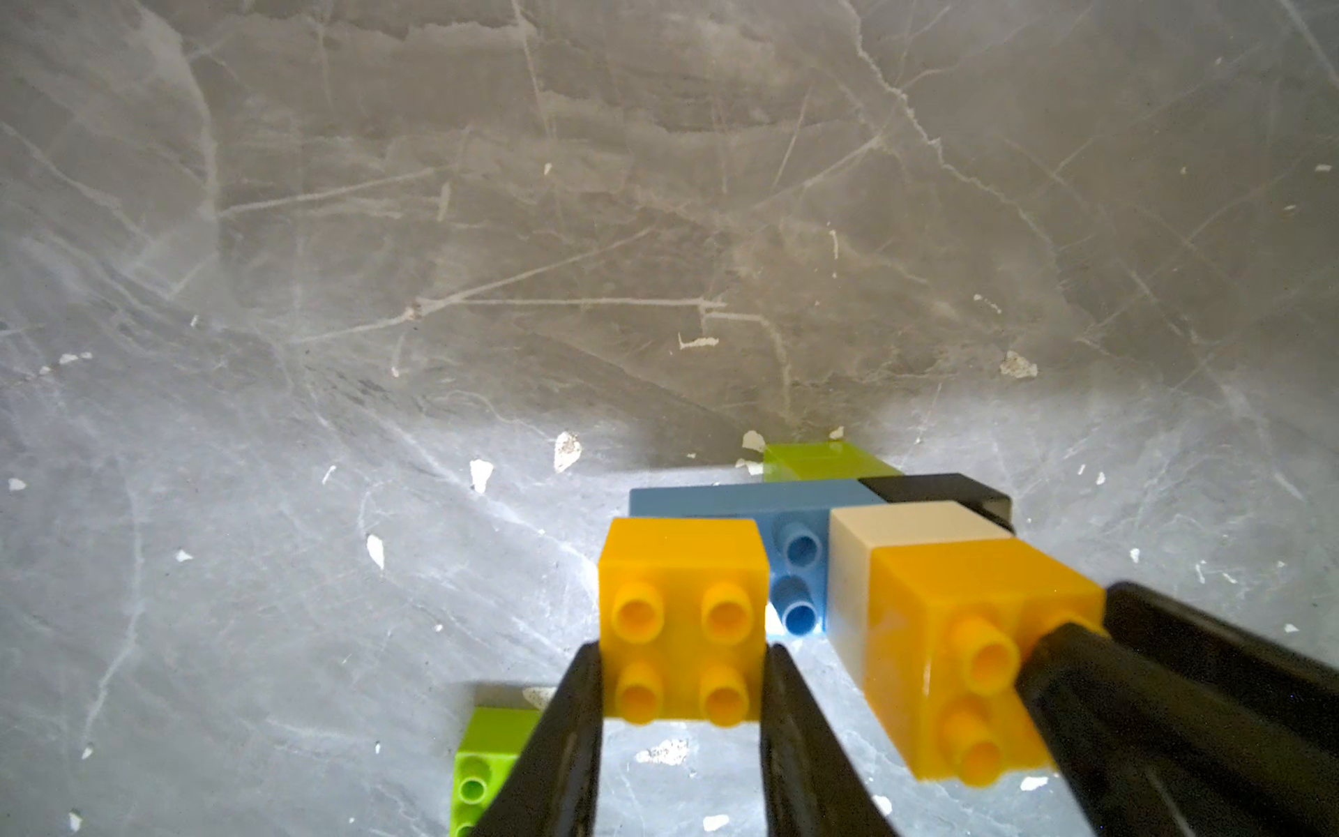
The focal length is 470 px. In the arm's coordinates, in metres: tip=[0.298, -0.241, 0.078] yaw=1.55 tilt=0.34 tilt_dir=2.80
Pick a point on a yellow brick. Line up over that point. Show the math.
Yellow brick: pixel (681, 566)
Where the gripper would land: (674, 670)
Error right in the picture: about 0.000 m
Error up in the picture: about 0.025 m
Picture right, in the arm's axes = (cos(yaw), sin(yaw)) = (cos(1.55), sin(1.55)) = (0.021, 1.000)
Picture up, in the arm's axes = (-sin(yaw), cos(yaw)) = (-1.000, 0.021)
Move = error right * picture right + error up * picture up = 0.000 * (0.021, 1.000) + 0.025 * (-1.000, 0.021) = (-0.025, 0.001) m
New position = tip + move = (0.298, -0.241) + (-0.025, 0.001) = (0.273, -0.240) m
Distance to move = sqrt((-0.025)^2 + 0.001^2) = 0.025 m
Lined up before the move (within 0.02 m)? 0.025 >= 0.02, so no
